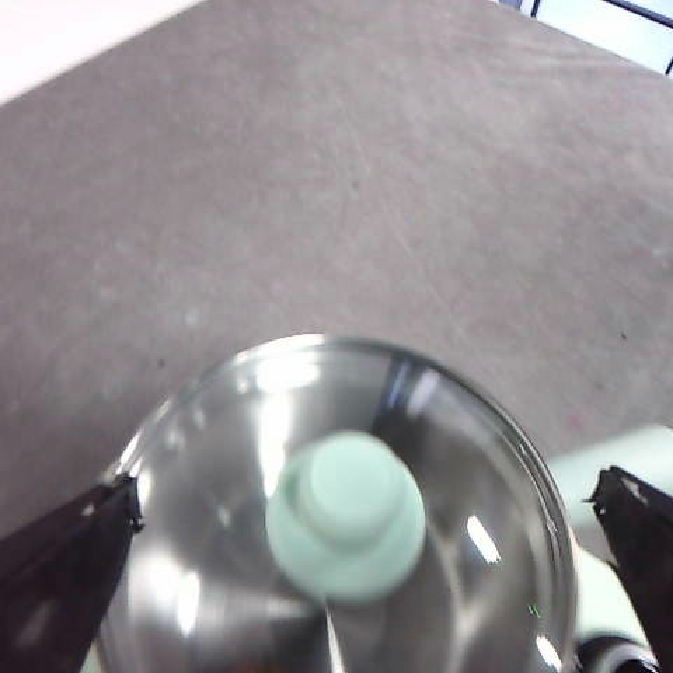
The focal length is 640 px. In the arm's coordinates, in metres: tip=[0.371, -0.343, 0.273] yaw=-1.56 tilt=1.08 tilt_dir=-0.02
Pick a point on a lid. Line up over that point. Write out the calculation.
Lid: at (332, 520)
Going straight down, the gripper lands at: (359, 645)
Gap right in the image ~ -0.009 m
Gap up in the image ~ 0.021 m
Image right, in the arm's axes = (cos(yaw), sin(yaw)) = (cos(-1.56), sin(-1.56)) = (0.011, -1.000)
Image up, in the arm's axes = (-sin(yaw), cos(yaw)) = (1.000, 0.011)
Move = gap right * image right + gap up * image up = -0.009 * (0.011, -1.000) + 0.021 * (1.000, 0.011) = (0.021, 0.009) m
Target = tip + move = (0.371, -0.343) + (0.021, 0.009) = (0.392, -0.334) m
Length of the move = sqrt(0.021**2 + 0.009**2) = 0.023 m
Lined up to begin with (within 0.02 m)? 0.023 >= 0.02, so no
